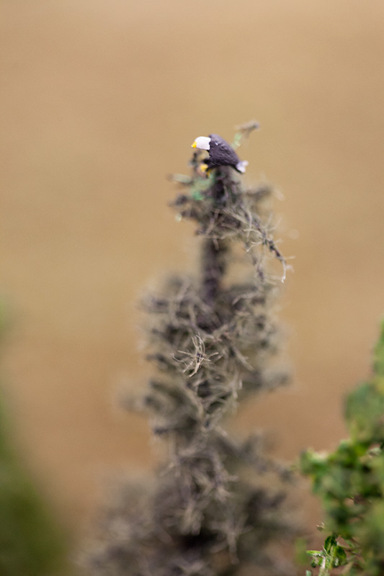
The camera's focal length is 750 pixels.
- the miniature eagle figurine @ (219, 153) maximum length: 0.4 in
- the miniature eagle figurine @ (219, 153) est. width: 0.2 in
